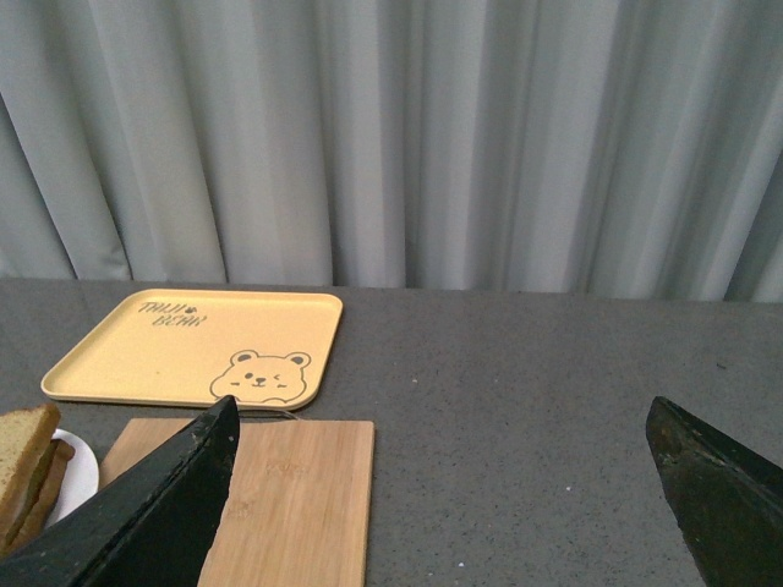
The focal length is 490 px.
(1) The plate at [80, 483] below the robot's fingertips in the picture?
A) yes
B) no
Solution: A) yes
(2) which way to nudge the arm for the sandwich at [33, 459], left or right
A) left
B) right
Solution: A) left
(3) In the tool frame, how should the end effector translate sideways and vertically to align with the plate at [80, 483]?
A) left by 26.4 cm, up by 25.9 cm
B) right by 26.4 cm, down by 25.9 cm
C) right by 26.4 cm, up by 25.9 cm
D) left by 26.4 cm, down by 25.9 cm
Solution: D) left by 26.4 cm, down by 25.9 cm
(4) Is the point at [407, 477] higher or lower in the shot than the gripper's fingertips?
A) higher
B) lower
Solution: B) lower
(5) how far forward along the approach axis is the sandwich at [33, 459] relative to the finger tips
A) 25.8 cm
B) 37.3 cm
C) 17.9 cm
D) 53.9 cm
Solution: C) 17.9 cm
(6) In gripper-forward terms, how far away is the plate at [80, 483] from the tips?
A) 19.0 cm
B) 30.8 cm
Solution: A) 19.0 cm
